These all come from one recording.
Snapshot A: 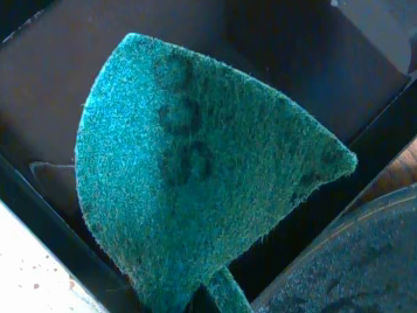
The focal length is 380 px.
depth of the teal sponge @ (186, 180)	79mm
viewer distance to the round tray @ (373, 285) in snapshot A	241mm
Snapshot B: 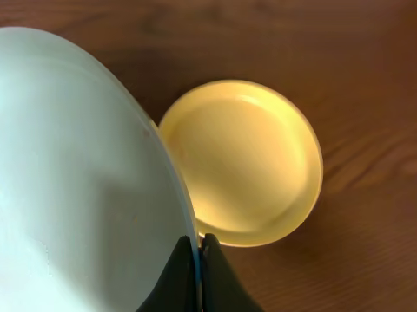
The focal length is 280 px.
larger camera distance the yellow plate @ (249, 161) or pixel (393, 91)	Pixel (393, 91)
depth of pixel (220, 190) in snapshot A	81mm
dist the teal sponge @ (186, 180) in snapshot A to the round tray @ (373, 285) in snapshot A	207mm
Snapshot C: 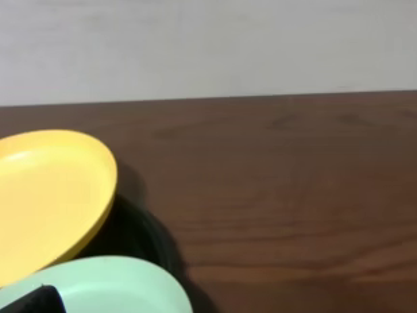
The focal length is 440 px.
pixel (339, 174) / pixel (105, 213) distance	232mm
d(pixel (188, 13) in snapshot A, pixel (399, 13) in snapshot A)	134mm
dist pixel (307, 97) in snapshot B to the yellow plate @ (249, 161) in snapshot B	128mm
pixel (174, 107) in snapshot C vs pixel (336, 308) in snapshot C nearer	Pixel (336, 308) in snapshot C
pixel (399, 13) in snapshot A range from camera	250mm
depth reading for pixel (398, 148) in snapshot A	210mm
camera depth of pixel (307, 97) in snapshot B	381mm
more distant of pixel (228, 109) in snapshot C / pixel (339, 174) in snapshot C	Pixel (228, 109) in snapshot C
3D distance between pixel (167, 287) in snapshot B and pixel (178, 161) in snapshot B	252mm
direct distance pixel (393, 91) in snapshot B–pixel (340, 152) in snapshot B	137mm
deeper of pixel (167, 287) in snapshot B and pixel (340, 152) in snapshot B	Pixel (340, 152) in snapshot B
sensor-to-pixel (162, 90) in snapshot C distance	621mm
